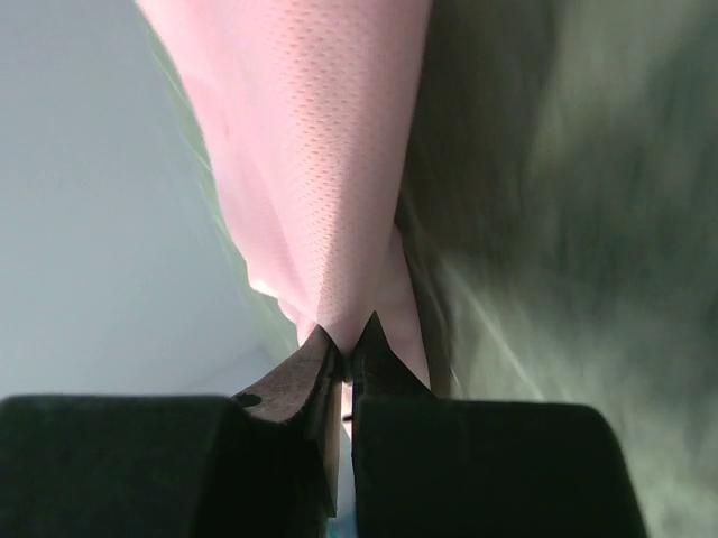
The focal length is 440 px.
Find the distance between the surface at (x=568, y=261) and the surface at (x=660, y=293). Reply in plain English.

~2.1 centimetres

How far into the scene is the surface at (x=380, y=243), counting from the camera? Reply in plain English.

About 12.0 centimetres.

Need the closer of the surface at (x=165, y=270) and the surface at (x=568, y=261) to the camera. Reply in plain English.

Closer: the surface at (x=568, y=261)

